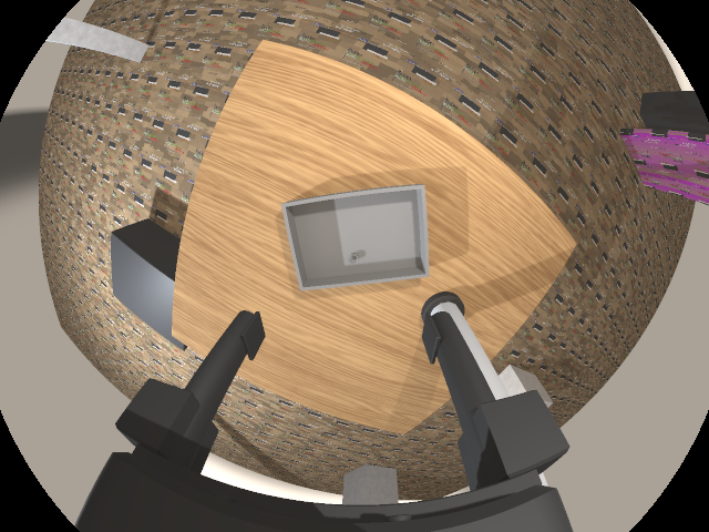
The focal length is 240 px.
Give the depth of the tray at (361, 232) relative to the camera. Round it. Tell me briefly.
It's 41 cm away.
What's the distance to the spot at pixel (137, 121) from the camera position? Round it. Tell me briefly.
That's 93 cm.
The spot at pixel (382, 220) from the tray at (361, 232), distance? Round it. Tell me briefly.
About 4 cm.
Determine whether the spot at pixel (394, 267) is positioned at a distance of less than 90 cm from the camera.
Yes
Checking: how far is the spot at pixel (311, 95) from the spot at pixel (185, 261)? Round it. Tell me briefly.
Roughly 43 cm in a straight line.
Which one is more distant from the lens: the spot at pixel (158, 344) or the spot at pixel (151, 111)? Tell me briefly.
The farther one is the spot at pixel (158, 344).
I'm trying to tell which is farther from the camera, the spot at pixel (311, 95) or the spot at pixel (185, 261). Tell me briefly.
The spot at pixel (185, 261) is the farther one.
From the camera's point of view, is the spot at pixel (382, 220) more than 19 cm away?
Yes
